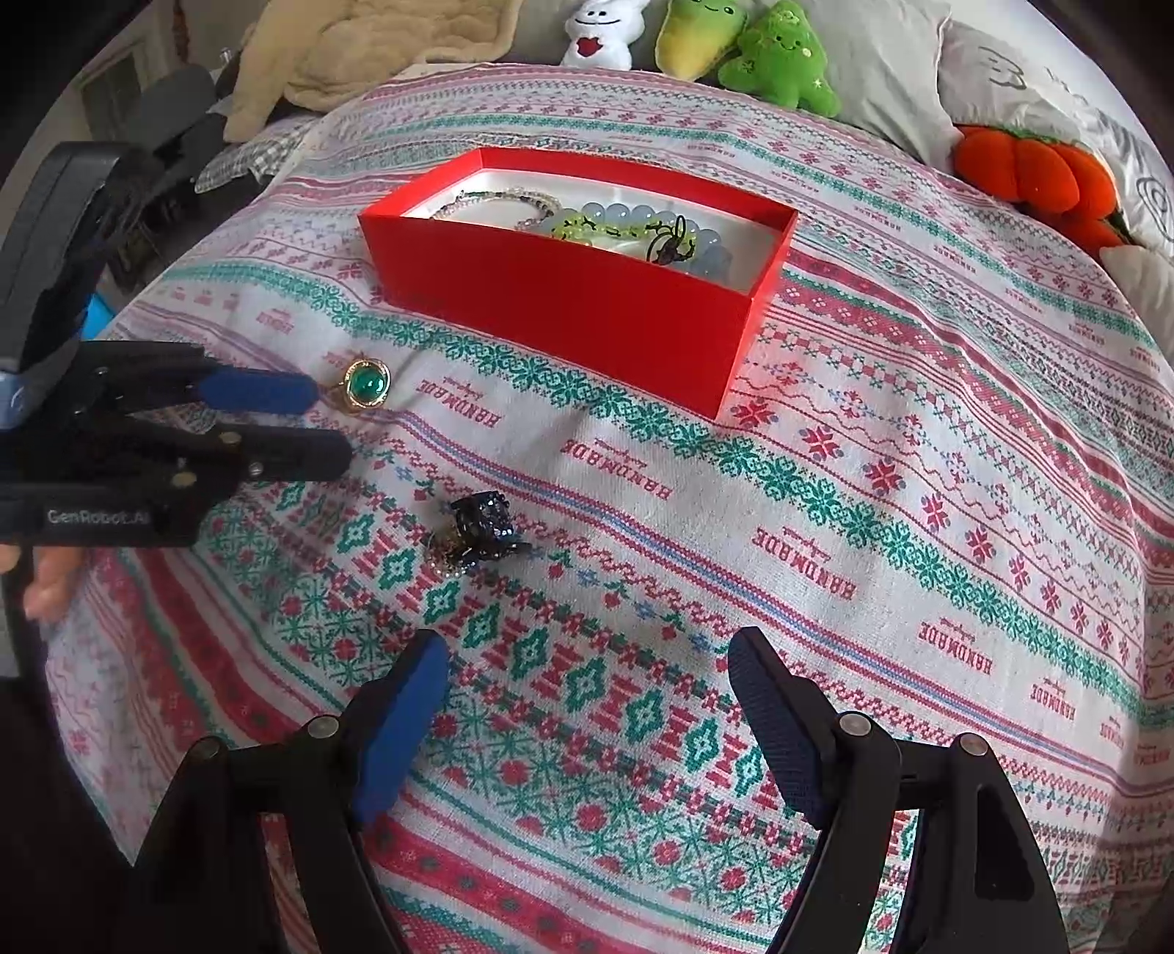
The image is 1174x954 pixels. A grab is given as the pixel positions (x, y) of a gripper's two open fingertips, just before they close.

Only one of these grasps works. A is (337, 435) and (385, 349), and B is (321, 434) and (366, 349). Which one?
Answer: A

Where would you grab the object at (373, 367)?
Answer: [[327, 431], [408, 351]]

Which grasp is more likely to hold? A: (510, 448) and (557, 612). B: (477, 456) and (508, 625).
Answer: B

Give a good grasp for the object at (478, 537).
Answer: [[464, 476], [509, 607]]

